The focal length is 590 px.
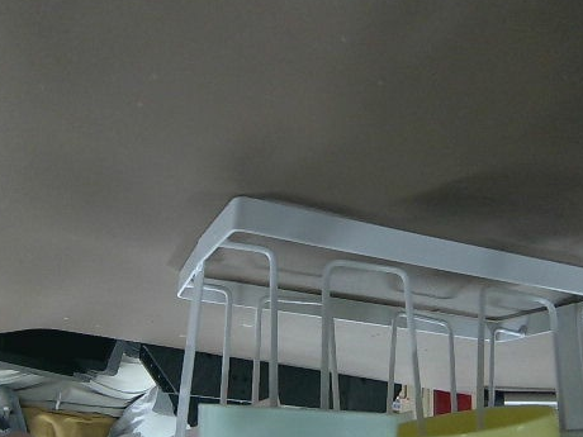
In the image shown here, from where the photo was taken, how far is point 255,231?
22.6 centimetres

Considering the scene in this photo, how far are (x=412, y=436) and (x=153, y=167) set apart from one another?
6.33 inches

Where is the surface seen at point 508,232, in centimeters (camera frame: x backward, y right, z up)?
(-24.3, 9.1, -0.6)

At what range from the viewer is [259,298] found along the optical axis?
0.355 meters

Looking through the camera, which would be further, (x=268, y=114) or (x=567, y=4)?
(x=268, y=114)

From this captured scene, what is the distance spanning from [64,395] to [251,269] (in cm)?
135.3

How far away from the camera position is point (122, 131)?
19.0 centimetres

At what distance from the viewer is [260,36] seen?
0.462ft

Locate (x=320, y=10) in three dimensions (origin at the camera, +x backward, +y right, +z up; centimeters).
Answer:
(-13.1, 0.6, 4.5)

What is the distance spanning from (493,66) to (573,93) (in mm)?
25

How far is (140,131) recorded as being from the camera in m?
0.189

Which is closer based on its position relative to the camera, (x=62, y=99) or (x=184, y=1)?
(x=184, y=1)

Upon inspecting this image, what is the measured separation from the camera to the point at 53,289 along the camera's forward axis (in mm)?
402

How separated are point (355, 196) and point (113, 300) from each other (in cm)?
26.0

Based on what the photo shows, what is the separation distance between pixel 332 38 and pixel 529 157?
8.2 centimetres

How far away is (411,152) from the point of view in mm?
186

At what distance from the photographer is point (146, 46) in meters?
0.149

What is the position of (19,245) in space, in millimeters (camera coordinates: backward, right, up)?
(-314, -141, -14)

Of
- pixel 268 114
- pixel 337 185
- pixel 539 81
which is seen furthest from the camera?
pixel 337 185

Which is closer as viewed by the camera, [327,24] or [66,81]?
[327,24]

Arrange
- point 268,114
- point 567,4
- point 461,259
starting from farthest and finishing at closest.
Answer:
point 461,259 > point 268,114 > point 567,4

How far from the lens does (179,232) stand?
276 mm

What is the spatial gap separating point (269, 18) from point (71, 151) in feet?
0.334
